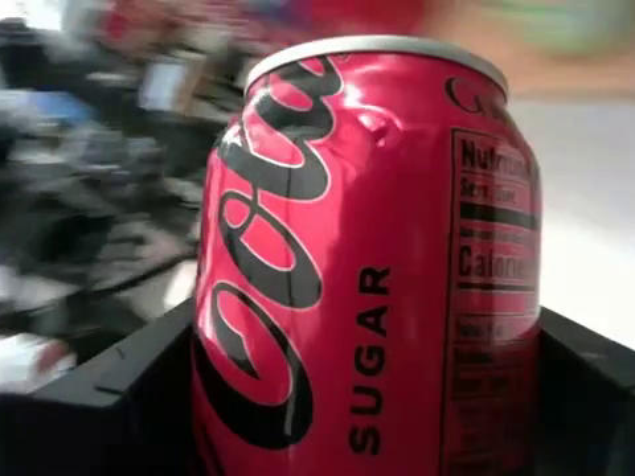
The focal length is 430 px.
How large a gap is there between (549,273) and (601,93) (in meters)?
0.12

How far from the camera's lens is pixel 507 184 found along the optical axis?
0.07m

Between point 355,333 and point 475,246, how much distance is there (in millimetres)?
23

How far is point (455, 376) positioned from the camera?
63 mm

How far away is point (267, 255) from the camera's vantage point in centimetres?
6.6

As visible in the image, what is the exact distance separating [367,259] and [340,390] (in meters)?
0.02

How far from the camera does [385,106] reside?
0.07 metres

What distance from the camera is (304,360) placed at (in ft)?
0.20

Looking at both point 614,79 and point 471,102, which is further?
point 614,79

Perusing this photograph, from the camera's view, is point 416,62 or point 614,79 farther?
point 614,79

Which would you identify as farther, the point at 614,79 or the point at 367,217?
the point at 614,79

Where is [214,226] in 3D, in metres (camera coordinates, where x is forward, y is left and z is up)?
(0.073, 0.018, 0.002)

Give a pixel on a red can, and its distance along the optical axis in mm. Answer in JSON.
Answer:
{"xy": [372, 265], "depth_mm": 62}

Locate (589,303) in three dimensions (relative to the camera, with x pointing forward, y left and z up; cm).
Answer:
(24.9, -15.8, -3.8)

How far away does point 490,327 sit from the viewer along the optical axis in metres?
0.07

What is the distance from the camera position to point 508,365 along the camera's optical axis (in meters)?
0.07

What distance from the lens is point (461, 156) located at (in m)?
0.07

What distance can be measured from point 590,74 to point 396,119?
30.4cm
